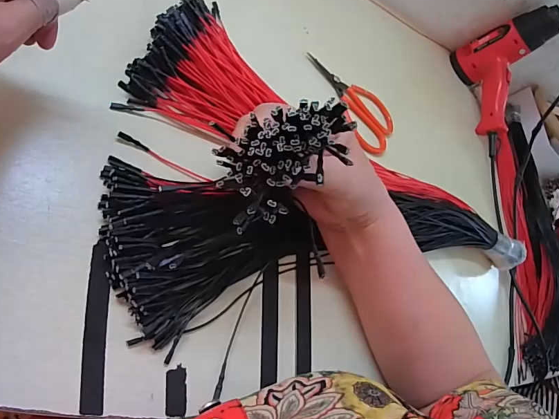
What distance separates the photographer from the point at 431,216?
434 mm

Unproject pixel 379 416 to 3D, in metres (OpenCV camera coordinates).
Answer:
(0.055, 0.108, 0.203)

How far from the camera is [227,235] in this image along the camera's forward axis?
0.974ft

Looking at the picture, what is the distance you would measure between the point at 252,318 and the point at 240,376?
44mm

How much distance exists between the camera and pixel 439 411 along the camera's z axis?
270 millimetres

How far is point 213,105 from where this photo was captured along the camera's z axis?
326 mm

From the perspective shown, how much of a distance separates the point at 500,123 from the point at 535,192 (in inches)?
5.82

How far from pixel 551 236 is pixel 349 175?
22.57 inches

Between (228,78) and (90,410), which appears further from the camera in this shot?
(228,78)

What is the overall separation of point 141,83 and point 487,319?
0.516 meters

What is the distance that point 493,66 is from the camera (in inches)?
26.25

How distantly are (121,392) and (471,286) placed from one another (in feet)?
1.487

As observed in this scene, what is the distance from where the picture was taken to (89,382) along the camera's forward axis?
0.218 m

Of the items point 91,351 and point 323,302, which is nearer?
point 91,351

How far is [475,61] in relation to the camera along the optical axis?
0.689m

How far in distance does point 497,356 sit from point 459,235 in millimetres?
202

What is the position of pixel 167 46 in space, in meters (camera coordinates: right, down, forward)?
(-0.084, -0.129, 0.306)

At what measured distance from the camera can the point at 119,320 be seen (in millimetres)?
242

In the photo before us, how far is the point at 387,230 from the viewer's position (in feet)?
1.035

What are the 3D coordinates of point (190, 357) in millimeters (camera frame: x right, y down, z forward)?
(-58, 97, 263)
